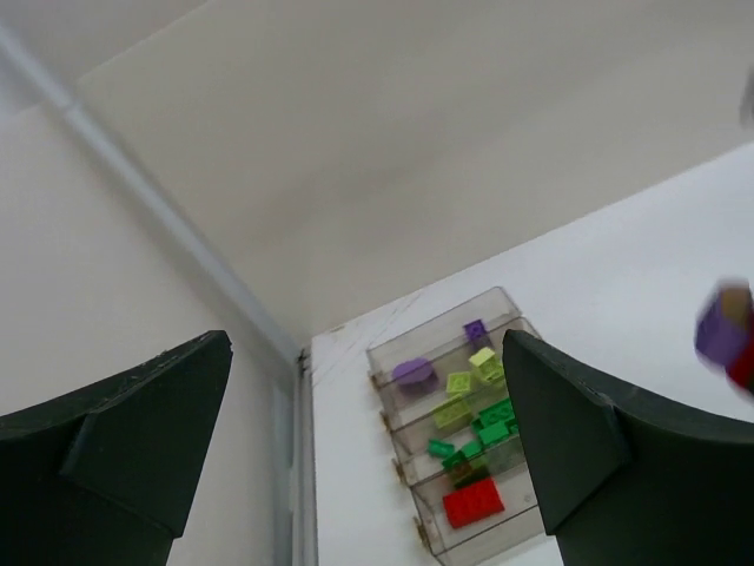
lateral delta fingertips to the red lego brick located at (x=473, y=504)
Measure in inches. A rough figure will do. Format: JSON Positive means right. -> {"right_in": 4}
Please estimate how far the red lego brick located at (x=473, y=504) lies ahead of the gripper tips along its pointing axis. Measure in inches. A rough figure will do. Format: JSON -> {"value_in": 2}
